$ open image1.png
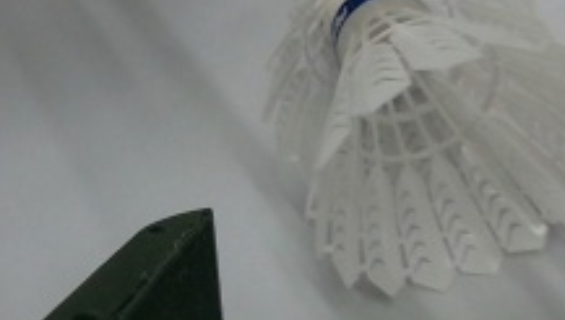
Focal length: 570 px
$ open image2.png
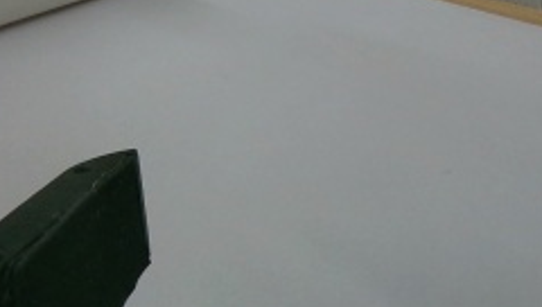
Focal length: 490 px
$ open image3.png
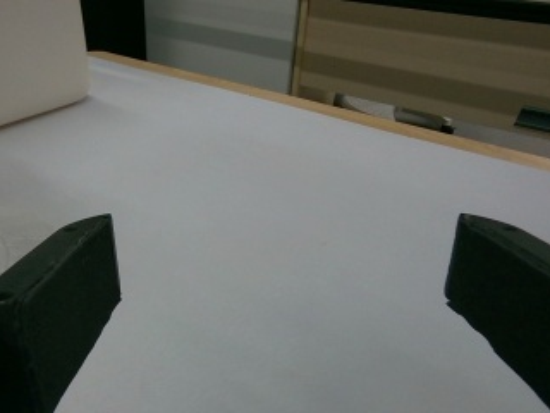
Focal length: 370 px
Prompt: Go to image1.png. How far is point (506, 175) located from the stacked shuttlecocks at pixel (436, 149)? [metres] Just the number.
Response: 0.020

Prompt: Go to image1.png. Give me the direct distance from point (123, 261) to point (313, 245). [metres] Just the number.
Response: 0.066

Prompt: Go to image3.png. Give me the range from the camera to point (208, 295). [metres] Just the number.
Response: 0.201

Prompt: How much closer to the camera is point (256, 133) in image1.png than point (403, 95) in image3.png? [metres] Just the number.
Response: 1.237

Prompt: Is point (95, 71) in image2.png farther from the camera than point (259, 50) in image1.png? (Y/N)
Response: Y

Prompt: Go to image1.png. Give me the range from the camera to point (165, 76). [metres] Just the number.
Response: 0.184

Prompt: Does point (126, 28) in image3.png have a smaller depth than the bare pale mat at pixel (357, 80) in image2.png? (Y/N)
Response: N

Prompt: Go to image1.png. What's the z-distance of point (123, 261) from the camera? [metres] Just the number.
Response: 0.080

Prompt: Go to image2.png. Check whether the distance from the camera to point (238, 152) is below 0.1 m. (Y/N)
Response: N

